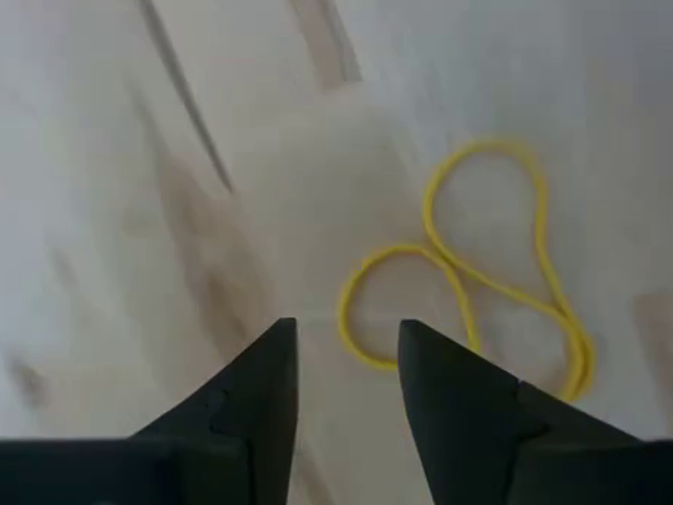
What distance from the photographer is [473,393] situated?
0.235 ft

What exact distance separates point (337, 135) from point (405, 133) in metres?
0.018

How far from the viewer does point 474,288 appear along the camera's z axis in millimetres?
135

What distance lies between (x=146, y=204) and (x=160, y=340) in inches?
1.61

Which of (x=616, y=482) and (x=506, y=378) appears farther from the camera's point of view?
(x=506, y=378)

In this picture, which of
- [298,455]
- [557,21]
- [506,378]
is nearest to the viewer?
[506,378]

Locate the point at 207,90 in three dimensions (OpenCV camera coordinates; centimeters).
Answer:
(-3.6, -4.5, 13.0)

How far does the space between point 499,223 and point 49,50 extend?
135 mm

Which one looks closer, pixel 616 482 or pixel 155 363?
pixel 616 482

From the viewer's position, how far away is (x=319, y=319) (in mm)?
138

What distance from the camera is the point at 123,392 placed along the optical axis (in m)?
0.144

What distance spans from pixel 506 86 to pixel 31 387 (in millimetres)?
167

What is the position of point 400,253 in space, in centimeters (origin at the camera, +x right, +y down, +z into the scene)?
(1.8, 0.0, 13.5)

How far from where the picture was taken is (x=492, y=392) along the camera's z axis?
2.81 inches

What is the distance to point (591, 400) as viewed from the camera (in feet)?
0.456

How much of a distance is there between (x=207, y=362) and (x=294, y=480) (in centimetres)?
4.6

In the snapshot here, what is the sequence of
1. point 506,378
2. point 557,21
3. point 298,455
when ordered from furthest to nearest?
point 298,455 → point 557,21 → point 506,378

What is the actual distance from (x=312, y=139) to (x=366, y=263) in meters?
0.037

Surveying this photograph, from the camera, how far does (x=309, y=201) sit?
133 millimetres

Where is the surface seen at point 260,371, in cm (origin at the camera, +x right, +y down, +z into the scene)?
(-1.2, 1.9, 7.7)

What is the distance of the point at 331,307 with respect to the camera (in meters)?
0.138

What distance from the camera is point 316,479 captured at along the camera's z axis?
14.6cm
